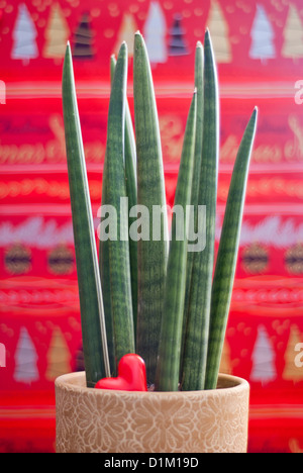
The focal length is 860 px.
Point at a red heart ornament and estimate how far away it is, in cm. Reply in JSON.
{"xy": [127, 375], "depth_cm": 56.1}
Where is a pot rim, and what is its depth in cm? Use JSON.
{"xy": [222, 387], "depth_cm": 63.8}
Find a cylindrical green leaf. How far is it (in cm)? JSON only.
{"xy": [206, 255], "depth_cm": 59.5}
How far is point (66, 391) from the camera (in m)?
0.56
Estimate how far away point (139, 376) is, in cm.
56.3
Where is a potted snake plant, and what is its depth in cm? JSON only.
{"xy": [153, 276], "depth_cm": 60.3}
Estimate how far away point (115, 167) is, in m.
0.60
